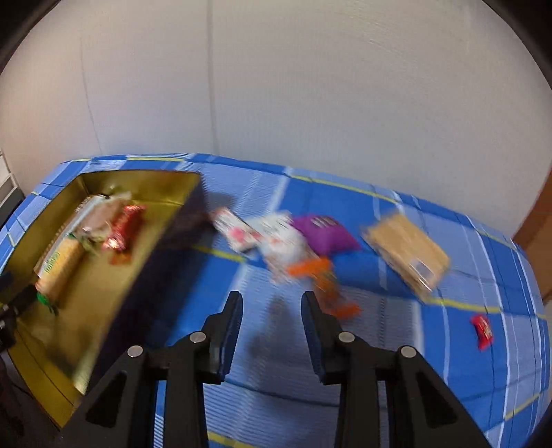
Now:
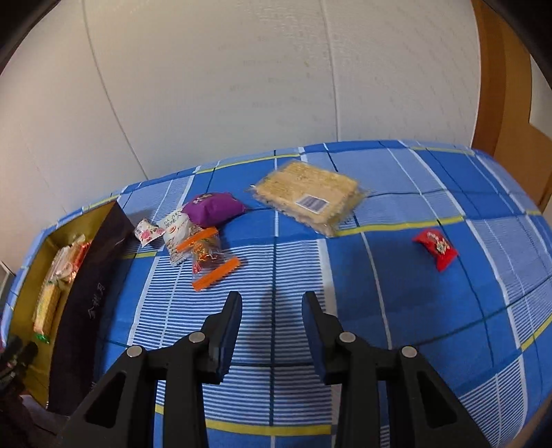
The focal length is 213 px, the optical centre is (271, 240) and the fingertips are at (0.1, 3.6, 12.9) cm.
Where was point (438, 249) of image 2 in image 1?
[485, 333]
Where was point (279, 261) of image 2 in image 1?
[385, 315]
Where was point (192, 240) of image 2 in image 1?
[311, 268]
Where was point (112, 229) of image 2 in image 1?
[188, 209]
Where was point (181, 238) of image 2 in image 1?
[291, 258]
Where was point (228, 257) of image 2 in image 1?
[347, 301]
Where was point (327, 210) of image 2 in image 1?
[431, 280]
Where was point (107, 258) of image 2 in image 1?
[173, 243]
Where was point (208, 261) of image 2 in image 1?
[331, 299]
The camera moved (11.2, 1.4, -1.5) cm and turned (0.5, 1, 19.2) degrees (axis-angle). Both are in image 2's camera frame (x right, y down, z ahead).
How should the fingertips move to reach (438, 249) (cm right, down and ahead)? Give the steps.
Match in image 1: (485, 333)
Lens distortion: too large to triangulate
Depth by eye ≈ 14.1 cm
Right of the camera ≈ 14.4 cm
Down from the camera ≈ 0.8 cm
Offset = (right, down, depth) − fingertips = (14.4, 0.8, 14.1) − (0.1, 3.6, 12.9) = (14.3, -2.8, 1.2) cm
If I closed now, would that point be between the fingertips? no
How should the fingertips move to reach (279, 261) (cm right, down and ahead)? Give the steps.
Match in image 1: (385, 315)
Lens distortion: too large to triangulate
Depth by eye ≈ 18.1 cm
Right of the camera = (x − centre x) × depth / focal length = (279 − 271) × 18.1 / 213 = 0.7 cm
Down from the camera = (y − centre y) × depth / focal length = (261 − 240) × 18.1 / 213 = 1.8 cm
Offset = (right, down, depth) − fingertips = (0.7, 1.8, 18.1) − (0.1, 3.6, 12.9) = (0.6, -1.8, 5.2) cm
If I closed now, would that point be between the fingertips? no
